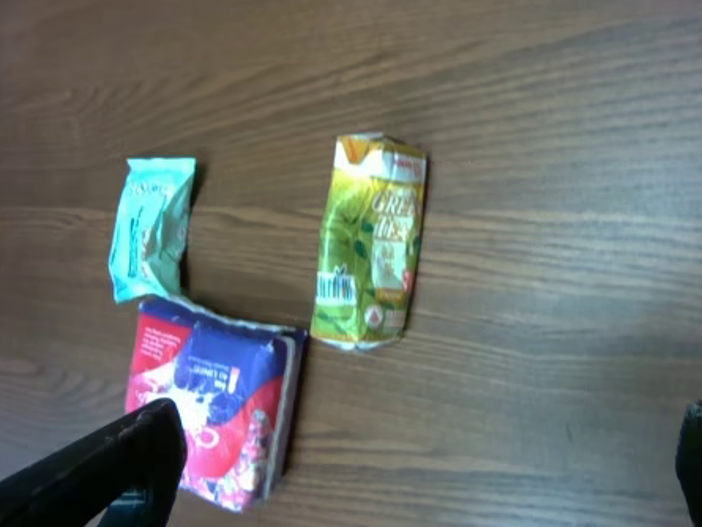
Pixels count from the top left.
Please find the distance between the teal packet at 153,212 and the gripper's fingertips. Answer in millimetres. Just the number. 408
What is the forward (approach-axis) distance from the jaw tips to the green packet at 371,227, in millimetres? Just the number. 234
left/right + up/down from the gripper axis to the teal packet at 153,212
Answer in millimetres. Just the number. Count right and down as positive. (-232, 84)
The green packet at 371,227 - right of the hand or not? No
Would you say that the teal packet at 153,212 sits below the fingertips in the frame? No
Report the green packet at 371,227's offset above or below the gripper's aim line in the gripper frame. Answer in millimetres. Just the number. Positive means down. 60
